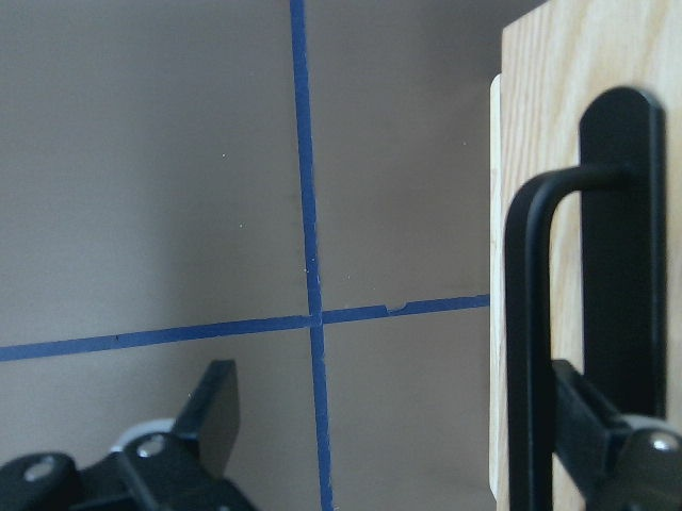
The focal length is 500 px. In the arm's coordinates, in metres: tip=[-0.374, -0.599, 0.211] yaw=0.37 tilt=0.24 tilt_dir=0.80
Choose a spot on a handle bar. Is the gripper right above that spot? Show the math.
Handle bar: at (526, 350)
Going straight down, the gripper lands at: (310, 277)
Gap right in the picture ~ 0.032 m
Gap up in the picture ~ 0.014 m, after correcting for the viewing angle (in raw pixels, the point is below the landing spot)
Picture right, in the arm's axes = (cos(yaw), sin(yaw)) = (cos(0.37), sin(0.37)) = (0.932, 0.362)
Picture up, in the arm's axes = (-sin(yaw), cos(yaw)) = (-0.362, 0.932)
Move = gap right * picture right + gap up * picture up = 0.032 * (0.932, 0.362) + 0.014 * (-0.362, 0.932) = (0.025, 0.025) m
New position = tip + move = (-0.374, -0.599) + (0.025, 0.025) = (-0.349, -0.574) m
Distance to move = sqrt(0.025**2 + 0.025**2) = 0.035 m
Lined up (within 0.02 m)? 0.035 >= 0.02, so no
